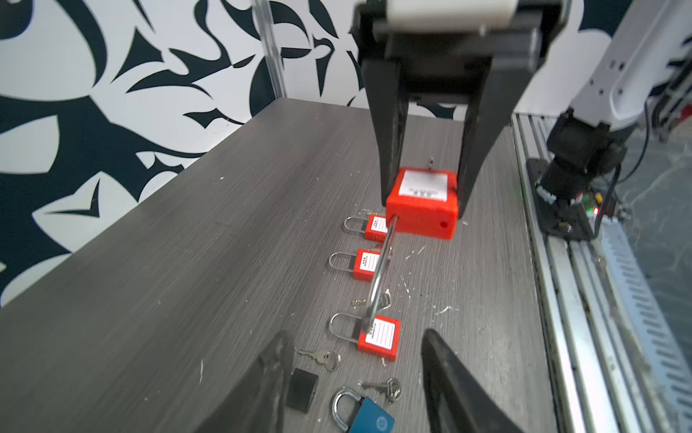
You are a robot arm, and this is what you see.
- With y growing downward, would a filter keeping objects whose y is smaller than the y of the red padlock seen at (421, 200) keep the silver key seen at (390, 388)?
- no
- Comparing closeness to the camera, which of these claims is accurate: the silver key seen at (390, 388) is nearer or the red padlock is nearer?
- the red padlock is nearer
